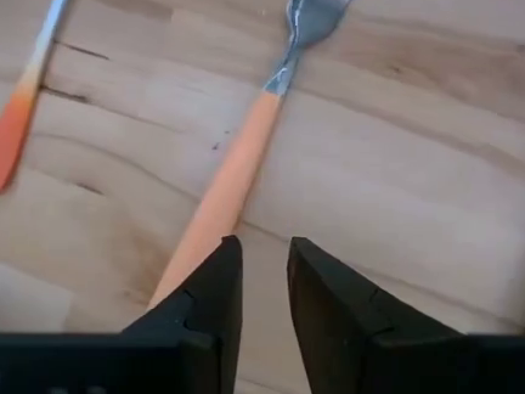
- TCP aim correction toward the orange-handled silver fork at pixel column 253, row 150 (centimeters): left 0.1, up 1.3
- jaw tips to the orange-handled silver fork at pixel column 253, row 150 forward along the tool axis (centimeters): 6.3
